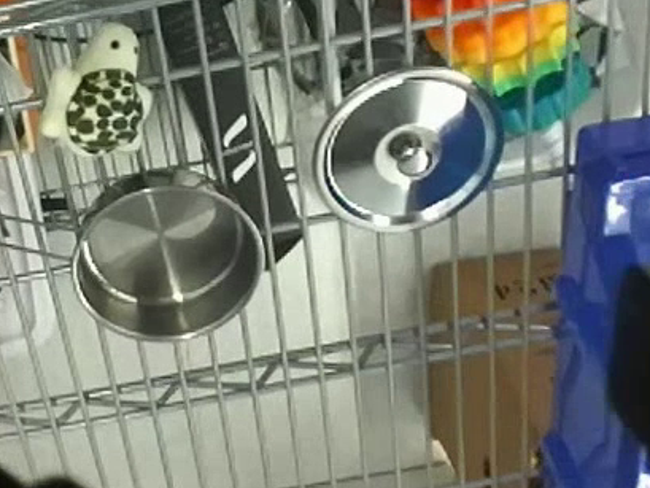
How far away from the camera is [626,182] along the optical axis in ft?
1.904

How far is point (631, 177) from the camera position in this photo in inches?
22.87

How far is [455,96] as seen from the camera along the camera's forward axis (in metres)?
0.620

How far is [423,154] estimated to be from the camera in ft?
2.095

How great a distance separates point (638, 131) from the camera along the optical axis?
633mm

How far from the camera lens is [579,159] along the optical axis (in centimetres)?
63.0

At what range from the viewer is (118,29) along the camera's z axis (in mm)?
538

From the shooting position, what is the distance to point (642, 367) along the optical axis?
167mm

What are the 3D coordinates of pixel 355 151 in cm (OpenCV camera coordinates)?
(1.4, -4.9, 62.9)

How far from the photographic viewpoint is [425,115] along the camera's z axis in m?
0.624
